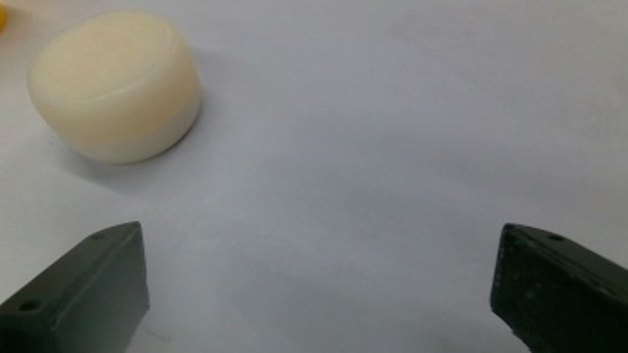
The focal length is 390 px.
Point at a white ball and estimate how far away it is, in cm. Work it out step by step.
Position in the image: (115, 82)
Edge pixels: (48, 123), (190, 52)
Apparent span = √((190 − 48)² + (123 − 52)²) = 159 px
Actual span ≈ 6.2 cm
Distance = focal length × actual span / apparent span = 390 × 6.2 / 159 = 15.2 cm
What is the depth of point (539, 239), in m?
0.08
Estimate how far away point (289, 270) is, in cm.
13.9
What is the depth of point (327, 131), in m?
0.17
